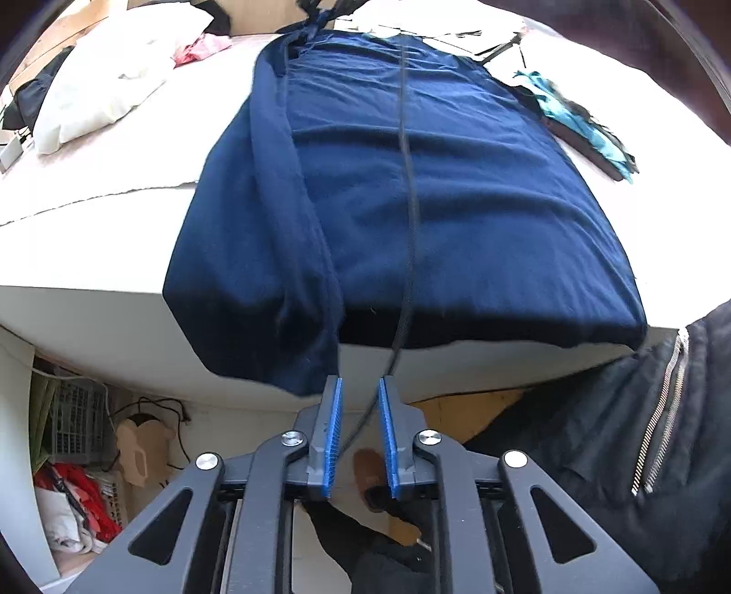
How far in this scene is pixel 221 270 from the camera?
0.411ft

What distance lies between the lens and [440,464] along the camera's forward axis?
0.063 meters

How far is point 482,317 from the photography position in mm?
142

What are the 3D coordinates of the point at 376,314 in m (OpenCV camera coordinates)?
(0.007, 0.003, 0.136)

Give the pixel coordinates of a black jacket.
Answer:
[638, 411]

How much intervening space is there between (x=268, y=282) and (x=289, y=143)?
0.355 ft

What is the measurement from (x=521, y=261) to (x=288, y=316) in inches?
5.73

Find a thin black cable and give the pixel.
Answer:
(405, 137)

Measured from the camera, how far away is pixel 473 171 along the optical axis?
19.1 cm

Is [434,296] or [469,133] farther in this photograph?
[469,133]

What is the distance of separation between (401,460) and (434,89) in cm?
38.3

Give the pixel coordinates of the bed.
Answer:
(82, 315)

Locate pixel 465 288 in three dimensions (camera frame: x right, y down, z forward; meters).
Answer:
(0.056, -0.011, 0.144)

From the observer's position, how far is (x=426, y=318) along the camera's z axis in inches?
5.49

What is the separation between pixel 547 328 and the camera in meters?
0.151

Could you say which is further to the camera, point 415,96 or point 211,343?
point 415,96

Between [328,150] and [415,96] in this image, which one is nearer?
[328,150]

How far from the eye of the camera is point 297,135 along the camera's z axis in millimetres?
177

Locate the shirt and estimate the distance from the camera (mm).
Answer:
[472, 228], 162 mm

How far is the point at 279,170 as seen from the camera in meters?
0.151

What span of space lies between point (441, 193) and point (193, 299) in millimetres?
162
